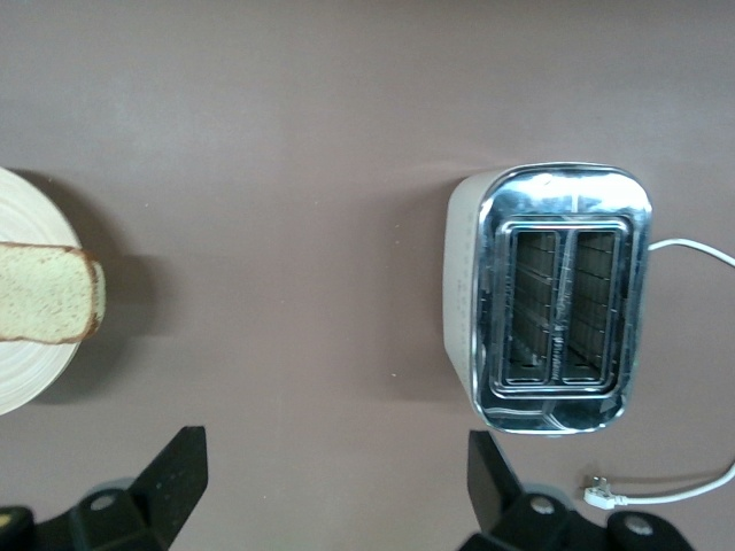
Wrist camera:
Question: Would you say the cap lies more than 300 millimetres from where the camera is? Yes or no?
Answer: I can't tell, because I don't see any cap.

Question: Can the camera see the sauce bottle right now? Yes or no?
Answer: No

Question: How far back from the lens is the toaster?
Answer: 398 millimetres

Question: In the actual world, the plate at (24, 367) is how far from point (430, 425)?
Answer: 536 millimetres

